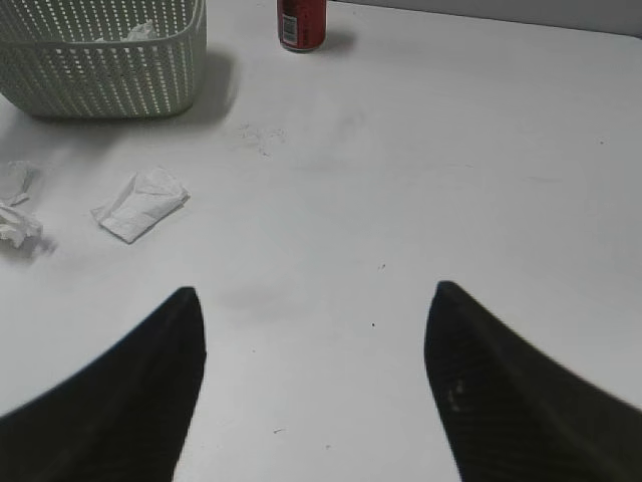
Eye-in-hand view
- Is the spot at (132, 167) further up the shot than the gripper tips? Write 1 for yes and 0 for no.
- 1
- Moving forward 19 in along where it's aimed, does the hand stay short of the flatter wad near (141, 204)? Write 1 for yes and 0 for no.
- 0
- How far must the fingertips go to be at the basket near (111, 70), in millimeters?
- 388 mm
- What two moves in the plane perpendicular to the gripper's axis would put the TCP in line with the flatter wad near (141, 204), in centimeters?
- 13.9 cm to the left; 8.0 cm down
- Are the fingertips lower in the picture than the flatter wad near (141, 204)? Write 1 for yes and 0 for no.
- 1
